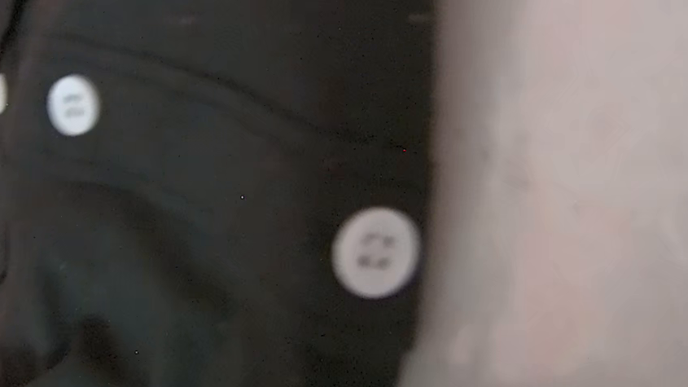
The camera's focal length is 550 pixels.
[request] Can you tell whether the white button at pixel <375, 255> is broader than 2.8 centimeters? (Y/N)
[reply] N
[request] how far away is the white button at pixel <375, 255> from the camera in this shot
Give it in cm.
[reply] 8.0 centimeters
